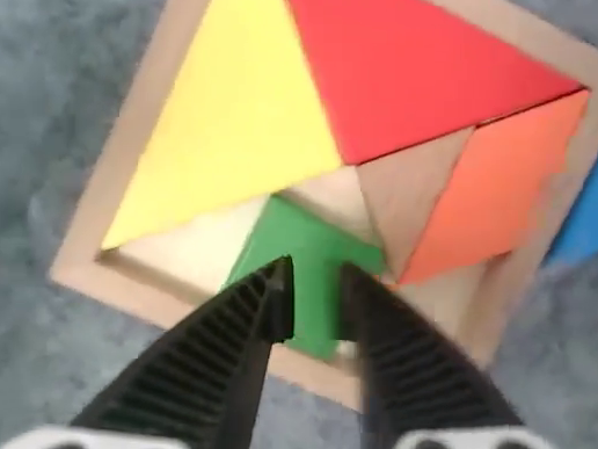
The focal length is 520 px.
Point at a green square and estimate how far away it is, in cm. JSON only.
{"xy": [285, 231], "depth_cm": 14.0}
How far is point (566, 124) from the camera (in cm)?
14.3
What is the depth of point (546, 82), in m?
0.141
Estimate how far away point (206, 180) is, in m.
0.139
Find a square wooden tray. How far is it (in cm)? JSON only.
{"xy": [471, 312], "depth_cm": 15.3}
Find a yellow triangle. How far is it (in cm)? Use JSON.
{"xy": [242, 132], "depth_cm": 13.8}
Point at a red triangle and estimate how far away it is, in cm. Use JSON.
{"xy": [407, 74], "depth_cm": 13.8}
